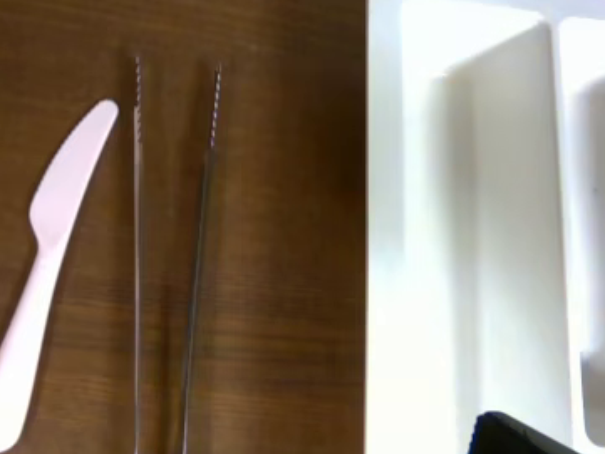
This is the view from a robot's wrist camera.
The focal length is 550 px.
Question: I need to know: is the surface at <485, 237> nearer the camera than the surface at <404, 248> is?
Answer: no

Question: nearer the camera? the surface at <408, 119> or the surface at <9, 148>
Answer: the surface at <9, 148>

Question: What's the depth of the surface at <346, 74> in this frame? No need to be exact.
Answer: 306 millimetres

Question: How far does the surface at <282, 453> lie from the point of view of this shot? No need to be exact.
Answer: 252 millimetres

Question: How far does the surface at <455, 81> lie from the point of view of this shot? No need to be exact.
Answer: 315 millimetres

Question: Estimate the distance that separates the surface at <404, 248> and the surface at <408, 119>. No need to be exact.
Answer: 99 millimetres

